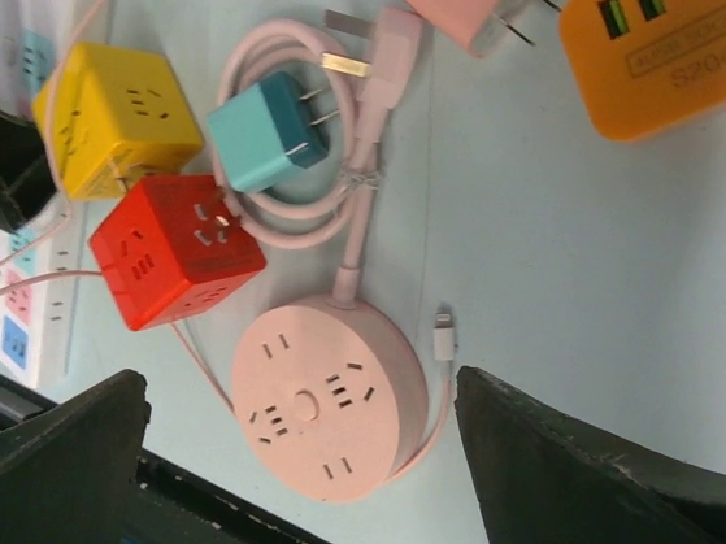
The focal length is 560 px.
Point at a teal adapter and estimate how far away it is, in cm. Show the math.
Location: (268, 142)
Endpoints: (218, 152), (310, 113)
Apparent span = sqrt((310 - 218)**2 + (152 - 113)**2) = 100 px
True span ~ 4.6 cm
Distance = focal length * true span / apparent span = 560 * 4.6 / 100 = 25.8 cm
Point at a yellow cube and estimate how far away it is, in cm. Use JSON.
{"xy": [126, 135], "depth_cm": 27.4}
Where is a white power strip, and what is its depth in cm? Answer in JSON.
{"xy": [27, 317], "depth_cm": 44.2}
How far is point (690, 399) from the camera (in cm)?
20.0
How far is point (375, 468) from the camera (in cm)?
25.5
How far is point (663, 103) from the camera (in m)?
0.161
